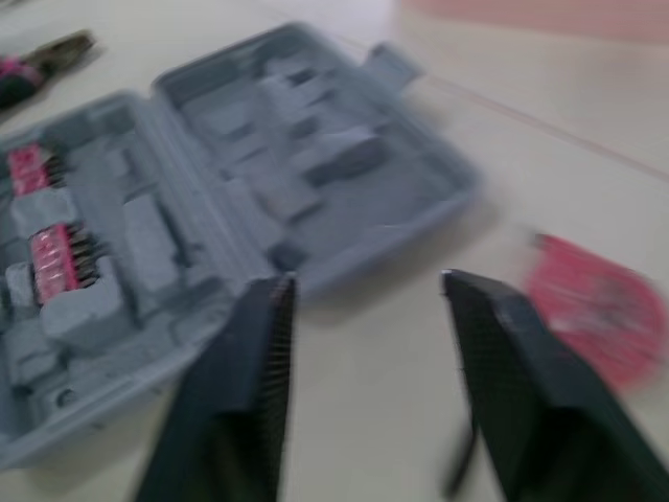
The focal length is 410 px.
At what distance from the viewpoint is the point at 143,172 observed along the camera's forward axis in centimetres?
23.5

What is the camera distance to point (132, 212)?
21.3 centimetres

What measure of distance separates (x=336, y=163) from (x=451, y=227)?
74 millimetres

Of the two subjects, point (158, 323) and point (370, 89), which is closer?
point (158, 323)

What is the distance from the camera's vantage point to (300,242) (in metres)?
0.205

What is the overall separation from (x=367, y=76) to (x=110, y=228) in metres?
0.181

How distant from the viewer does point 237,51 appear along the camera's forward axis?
0.948 feet

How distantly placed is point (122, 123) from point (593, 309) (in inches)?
11.19

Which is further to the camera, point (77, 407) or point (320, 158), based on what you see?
point (320, 158)

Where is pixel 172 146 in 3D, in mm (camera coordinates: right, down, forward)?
(-99, -62, 242)

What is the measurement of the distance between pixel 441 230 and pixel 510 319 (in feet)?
0.446

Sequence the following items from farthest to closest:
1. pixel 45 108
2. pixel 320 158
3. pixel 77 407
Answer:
pixel 45 108 > pixel 320 158 > pixel 77 407

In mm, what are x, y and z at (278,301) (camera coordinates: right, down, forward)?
(-12, 9, 78)

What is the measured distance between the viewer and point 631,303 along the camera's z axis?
0.168 m

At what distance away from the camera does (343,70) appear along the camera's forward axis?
275 mm

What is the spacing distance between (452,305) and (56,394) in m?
0.164

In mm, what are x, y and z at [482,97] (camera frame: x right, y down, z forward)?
(88, -96, 255)

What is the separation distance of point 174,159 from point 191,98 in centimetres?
6.2

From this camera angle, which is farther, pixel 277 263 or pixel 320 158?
pixel 320 158

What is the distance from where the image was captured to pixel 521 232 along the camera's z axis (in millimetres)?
197

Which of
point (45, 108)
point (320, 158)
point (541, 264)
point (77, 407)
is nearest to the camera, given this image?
point (77, 407)

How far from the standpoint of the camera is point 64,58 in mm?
324

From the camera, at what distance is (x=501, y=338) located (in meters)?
0.069
